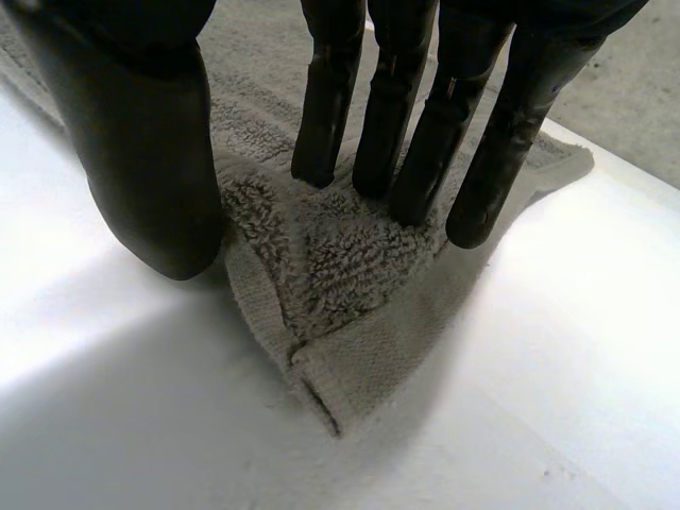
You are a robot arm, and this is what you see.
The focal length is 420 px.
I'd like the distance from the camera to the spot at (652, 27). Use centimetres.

48 cm.

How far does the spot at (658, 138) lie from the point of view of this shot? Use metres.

0.50 m.

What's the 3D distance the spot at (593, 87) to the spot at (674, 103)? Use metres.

0.09 m.

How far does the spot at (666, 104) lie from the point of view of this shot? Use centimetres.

49 cm.

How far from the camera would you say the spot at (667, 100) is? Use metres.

0.49 m.

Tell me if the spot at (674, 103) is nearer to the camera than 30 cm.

No.

